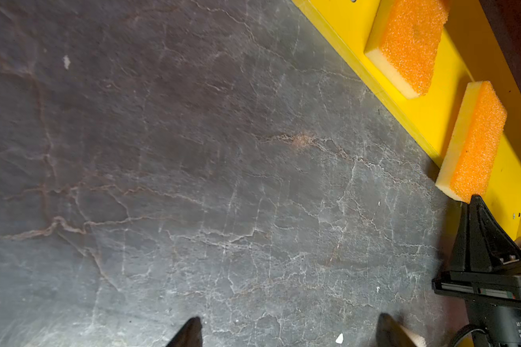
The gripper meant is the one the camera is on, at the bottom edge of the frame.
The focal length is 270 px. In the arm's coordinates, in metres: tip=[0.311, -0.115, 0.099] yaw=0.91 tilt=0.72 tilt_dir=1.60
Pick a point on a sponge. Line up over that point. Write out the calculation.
Sponge: pixel (478, 131)
Going straight down, the gripper lands at: (206, 259)
Offset right in the image ~ 0.289 m
Offset up in the image ~ 0.093 m
Image right, in the arm's axes = (cos(yaw), sin(yaw)) = (cos(0.91), sin(0.91)) = (0.614, 0.790)
Image up, in the arm's axes = (-sin(yaw), cos(yaw)) = (-0.790, 0.614)
Move = offset right * image right + offset up * image up = 0.289 * (0.614, 0.790) + 0.093 * (-0.790, 0.614) = (0.104, 0.285) m
New position = tip + move = (0.311, -0.115) + (0.104, 0.285) = (0.415, 0.170) m
Distance to move = sqrt(0.104**2 + 0.285**2) = 0.303 m
Lined up before the move (within 0.02 m)? 0.303 >= 0.02, so no
